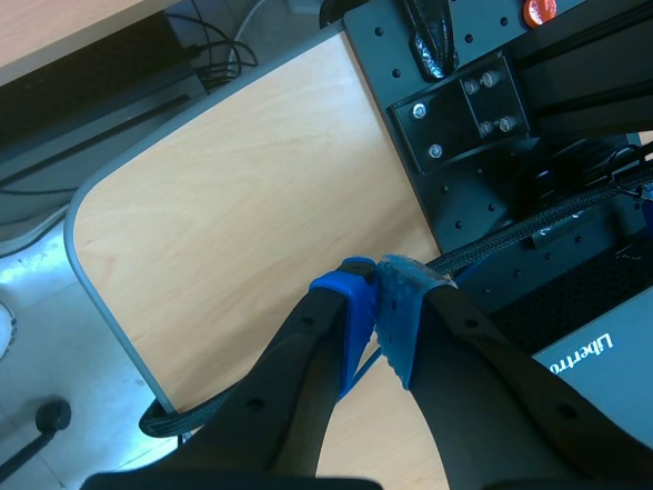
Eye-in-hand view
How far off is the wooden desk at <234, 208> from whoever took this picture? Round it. 31 centimeters
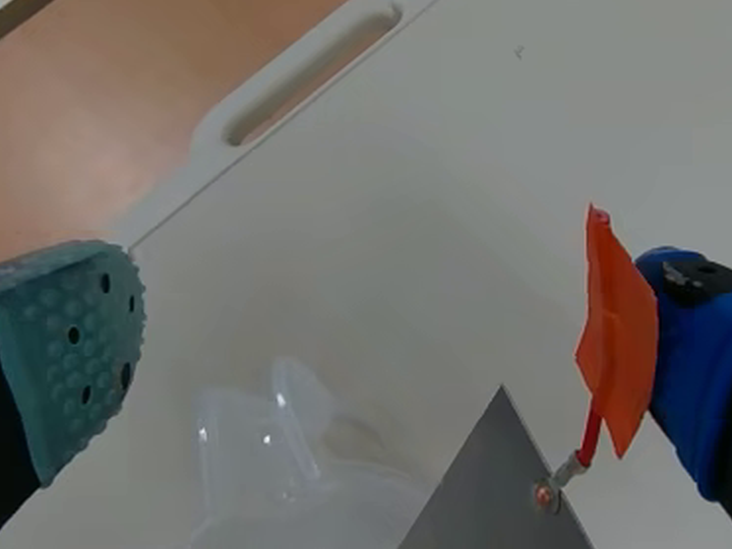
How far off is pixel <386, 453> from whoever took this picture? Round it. 29 centimeters
